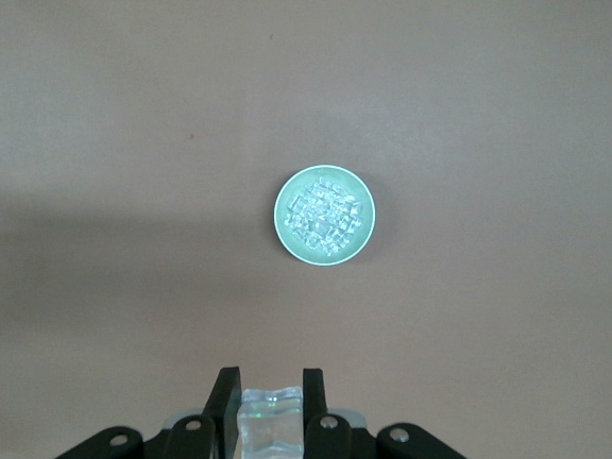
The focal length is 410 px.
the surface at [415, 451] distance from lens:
0.101 meters
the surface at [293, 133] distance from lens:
0.591 meters
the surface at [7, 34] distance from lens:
0.568 meters
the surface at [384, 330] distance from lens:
0.633 meters
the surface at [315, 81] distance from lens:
0.581 meters
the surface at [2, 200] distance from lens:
0.601 meters
